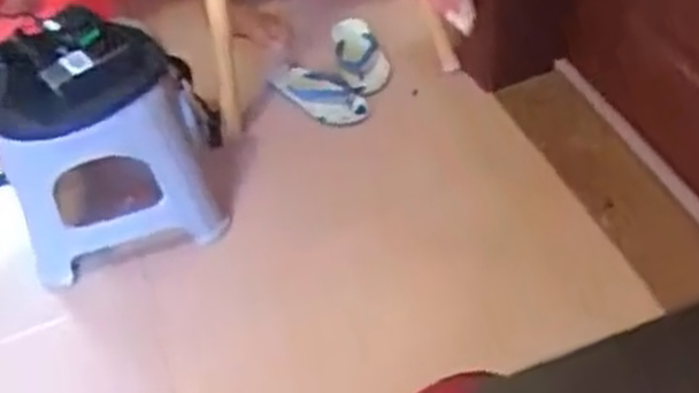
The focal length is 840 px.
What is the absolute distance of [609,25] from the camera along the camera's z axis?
5.368ft

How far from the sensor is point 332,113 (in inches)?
63.69

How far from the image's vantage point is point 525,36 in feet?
5.625

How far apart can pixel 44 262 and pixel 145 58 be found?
1.263ft

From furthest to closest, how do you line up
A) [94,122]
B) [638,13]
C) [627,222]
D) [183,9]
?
[183,9] → [638,13] → [627,222] → [94,122]

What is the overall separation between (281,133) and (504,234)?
1.553 ft

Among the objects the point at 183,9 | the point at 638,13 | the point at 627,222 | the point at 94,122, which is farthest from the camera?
the point at 183,9

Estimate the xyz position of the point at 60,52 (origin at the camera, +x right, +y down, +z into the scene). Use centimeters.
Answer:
(-42.8, -21.6, 124.8)

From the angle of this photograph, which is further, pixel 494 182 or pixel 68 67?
pixel 494 182

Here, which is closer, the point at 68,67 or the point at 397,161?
the point at 68,67

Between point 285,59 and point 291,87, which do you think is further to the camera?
point 285,59

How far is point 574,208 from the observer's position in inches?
54.21

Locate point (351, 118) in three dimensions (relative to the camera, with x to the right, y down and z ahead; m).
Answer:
(0.004, -0.151, 1.613)

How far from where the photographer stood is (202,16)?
1782mm

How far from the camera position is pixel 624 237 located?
141.2cm

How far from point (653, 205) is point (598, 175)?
103 mm

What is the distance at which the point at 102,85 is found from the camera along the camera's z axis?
1231 millimetres

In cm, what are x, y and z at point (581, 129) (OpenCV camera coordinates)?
(40.6, -11.8, 144.5)

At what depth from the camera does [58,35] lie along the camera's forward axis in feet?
4.179

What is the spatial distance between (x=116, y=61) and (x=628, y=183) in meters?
0.847

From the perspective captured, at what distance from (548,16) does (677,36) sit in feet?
0.854

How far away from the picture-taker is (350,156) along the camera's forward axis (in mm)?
1581

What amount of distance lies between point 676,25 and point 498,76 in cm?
39.1
